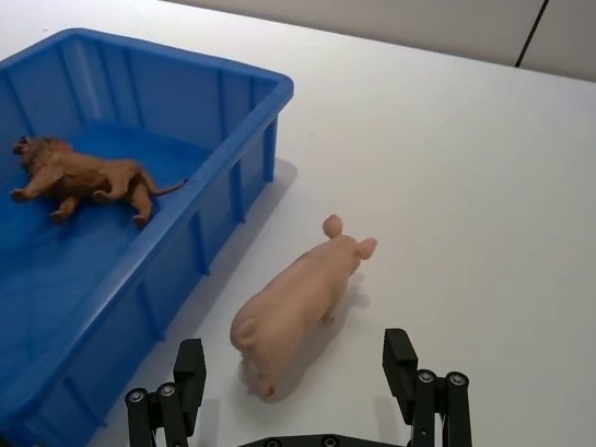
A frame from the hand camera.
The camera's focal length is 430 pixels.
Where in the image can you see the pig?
[300, 303]
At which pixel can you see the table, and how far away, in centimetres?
[502, 192], 33 centimetres
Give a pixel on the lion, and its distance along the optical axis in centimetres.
[81, 177], 26 centimetres
